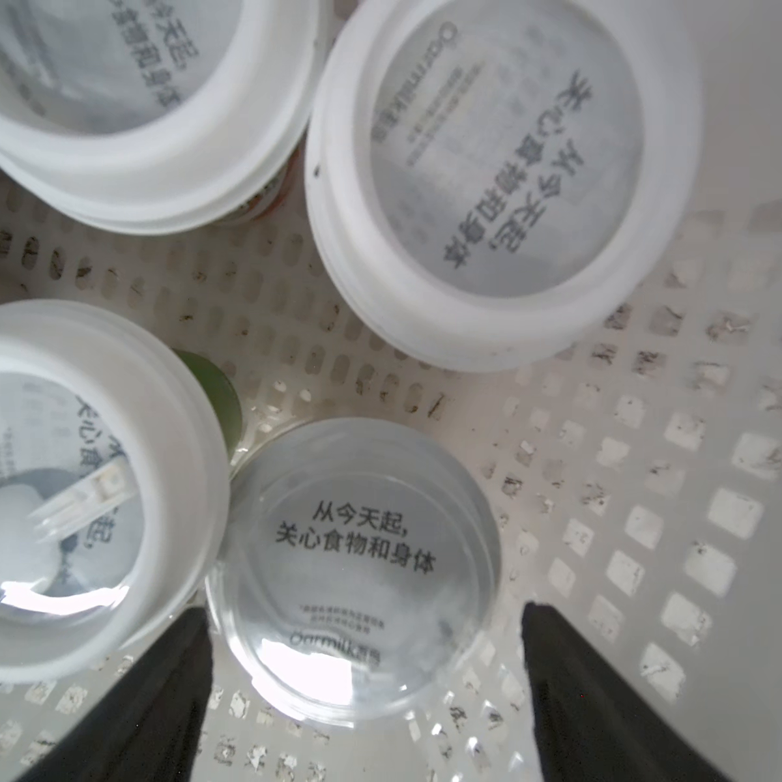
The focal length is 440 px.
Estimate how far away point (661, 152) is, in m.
0.07
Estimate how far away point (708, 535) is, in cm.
8.0
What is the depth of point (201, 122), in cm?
6.9
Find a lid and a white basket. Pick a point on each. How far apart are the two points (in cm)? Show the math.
Lid: at (503, 148), depth: about 7.2 cm
White basket: at (777, 378), depth: about 7.6 cm
Gap across the image: about 6.0 cm
Depth gap = 7.6 - 7.2 = 0.4 cm
Straight-line distance = sqrt(gap across the image^2 + depth gap^2) = sqrt(6.0^2 + 0.4^2) = 6.0 cm
